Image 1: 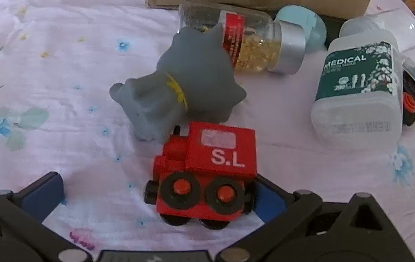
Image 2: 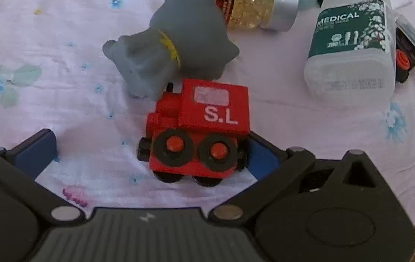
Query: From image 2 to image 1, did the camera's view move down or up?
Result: Up
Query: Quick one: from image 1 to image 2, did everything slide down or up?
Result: Up
